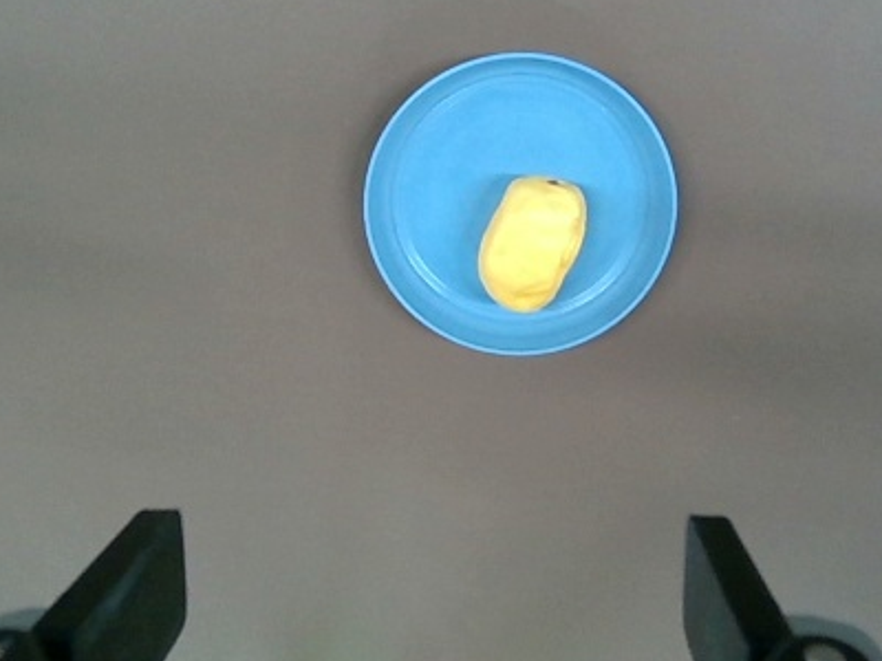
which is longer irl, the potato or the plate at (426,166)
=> plate
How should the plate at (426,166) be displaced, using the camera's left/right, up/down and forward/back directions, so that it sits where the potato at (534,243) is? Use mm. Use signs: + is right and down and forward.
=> [68, 49, -31]
